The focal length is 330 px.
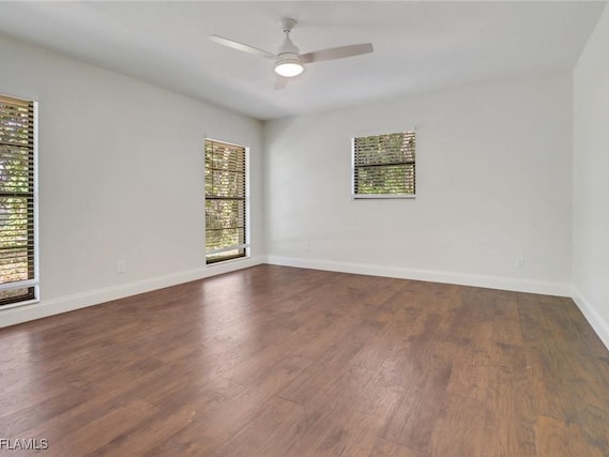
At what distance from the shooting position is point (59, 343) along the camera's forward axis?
260 cm

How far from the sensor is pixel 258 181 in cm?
585

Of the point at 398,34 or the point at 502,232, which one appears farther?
the point at 502,232

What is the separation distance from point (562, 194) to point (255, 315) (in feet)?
11.8

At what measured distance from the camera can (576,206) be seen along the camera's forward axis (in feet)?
11.0

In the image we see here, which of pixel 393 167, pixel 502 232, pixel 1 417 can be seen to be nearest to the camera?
pixel 1 417

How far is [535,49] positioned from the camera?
3020mm

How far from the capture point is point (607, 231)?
2351mm

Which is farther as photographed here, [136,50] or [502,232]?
[502,232]

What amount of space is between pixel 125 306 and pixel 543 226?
4.72 metres

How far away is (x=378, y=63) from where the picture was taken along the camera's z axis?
3.40 meters

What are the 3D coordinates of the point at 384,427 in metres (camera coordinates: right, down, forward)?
(0.38, 0.95, 1.54)

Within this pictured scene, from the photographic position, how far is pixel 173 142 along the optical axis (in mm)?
4387

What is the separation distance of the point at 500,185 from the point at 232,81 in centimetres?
348

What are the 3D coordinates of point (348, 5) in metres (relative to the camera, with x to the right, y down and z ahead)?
(0.33, -1.65, 2.41)

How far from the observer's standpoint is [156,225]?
13.8 ft

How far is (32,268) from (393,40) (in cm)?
396

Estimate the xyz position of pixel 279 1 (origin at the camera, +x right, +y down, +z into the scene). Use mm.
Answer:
(-176, -1651, 2384)

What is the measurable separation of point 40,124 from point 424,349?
3.93 metres

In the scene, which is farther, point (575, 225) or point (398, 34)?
point (575, 225)

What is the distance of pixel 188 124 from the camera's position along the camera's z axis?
15.0 feet

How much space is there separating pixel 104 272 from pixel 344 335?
2761 mm

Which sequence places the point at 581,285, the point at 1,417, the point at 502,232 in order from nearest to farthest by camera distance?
the point at 1,417, the point at 581,285, the point at 502,232
